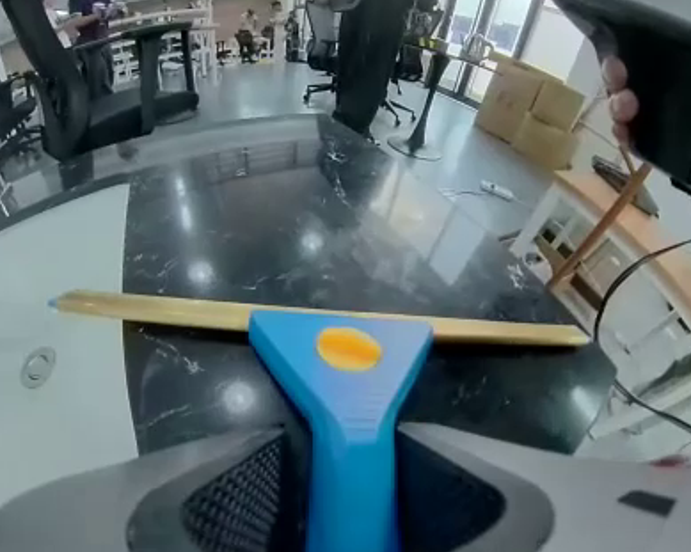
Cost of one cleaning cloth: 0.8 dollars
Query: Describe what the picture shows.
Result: A gripper is holding a squeegee-like tool over a dark, glossy tabletop in a room with office chairs and boxes in the background.
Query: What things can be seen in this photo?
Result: Squeegee, gripper jaws, table, office chairs, cardboard boxes
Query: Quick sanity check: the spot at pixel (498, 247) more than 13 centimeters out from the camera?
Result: yes
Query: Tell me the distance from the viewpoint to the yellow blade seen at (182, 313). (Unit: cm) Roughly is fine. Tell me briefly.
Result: 13 centimeters, roughly.
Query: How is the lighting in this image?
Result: Bright, with reflections on the tabletop
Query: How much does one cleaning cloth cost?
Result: One cleaning cloth costs 0.8 dollars.
